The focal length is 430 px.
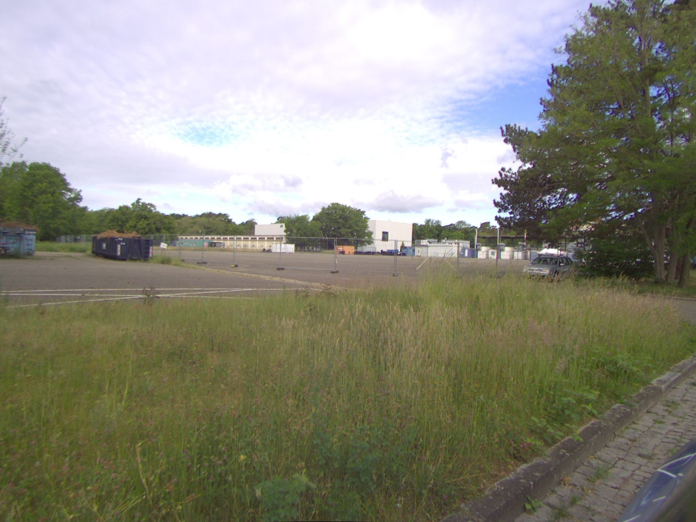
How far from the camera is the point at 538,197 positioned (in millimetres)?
28330

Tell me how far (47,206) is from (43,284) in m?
65.8

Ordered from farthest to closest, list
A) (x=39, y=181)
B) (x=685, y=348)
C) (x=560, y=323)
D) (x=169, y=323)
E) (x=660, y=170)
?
(x=39, y=181) > (x=660, y=170) > (x=685, y=348) > (x=560, y=323) > (x=169, y=323)

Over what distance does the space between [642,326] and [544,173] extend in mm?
24192

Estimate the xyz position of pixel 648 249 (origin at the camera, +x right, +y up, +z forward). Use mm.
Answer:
(13888, 529, 20880)

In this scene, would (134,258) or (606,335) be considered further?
(134,258)

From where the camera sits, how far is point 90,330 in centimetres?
502

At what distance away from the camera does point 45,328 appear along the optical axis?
502 centimetres

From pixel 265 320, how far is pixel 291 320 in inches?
16.2

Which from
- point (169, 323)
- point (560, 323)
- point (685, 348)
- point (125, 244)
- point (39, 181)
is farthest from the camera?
point (39, 181)

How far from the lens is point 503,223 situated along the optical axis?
101 feet

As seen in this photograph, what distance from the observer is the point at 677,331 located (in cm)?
805

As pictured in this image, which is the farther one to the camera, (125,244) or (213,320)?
(125,244)

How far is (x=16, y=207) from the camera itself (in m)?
61.7

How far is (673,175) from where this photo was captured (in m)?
18.0

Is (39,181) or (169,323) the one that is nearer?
(169,323)

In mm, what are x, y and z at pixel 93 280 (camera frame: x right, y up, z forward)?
(-7538, -553, 12367)

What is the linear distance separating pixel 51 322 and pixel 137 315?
3.41 feet

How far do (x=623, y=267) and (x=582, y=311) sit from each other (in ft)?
60.1

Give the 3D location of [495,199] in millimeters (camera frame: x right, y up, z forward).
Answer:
(10606, 4316, 31838)

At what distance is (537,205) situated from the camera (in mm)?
28554

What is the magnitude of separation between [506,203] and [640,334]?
26684mm

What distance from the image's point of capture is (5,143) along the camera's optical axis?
2203 centimetres
